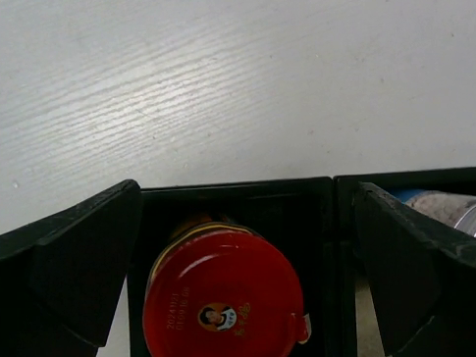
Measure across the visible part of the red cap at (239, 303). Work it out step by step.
Physical size: about 6.3 cm
Opposite edges: (145, 303), (302, 303)
Size in the image = 302 - 145 = 157 px
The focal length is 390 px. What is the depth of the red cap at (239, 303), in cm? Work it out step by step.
Distance = focal length * physical size / size in the image = 390 * 6.3 / 157 = 15.6 cm
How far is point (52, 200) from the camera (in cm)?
26.9
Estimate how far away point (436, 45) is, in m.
0.338
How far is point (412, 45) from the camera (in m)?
0.333
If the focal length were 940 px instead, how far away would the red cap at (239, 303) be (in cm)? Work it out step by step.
Distance = focal length * physical size / size in the image = 940 * 6.3 / 157 = 37.7 cm
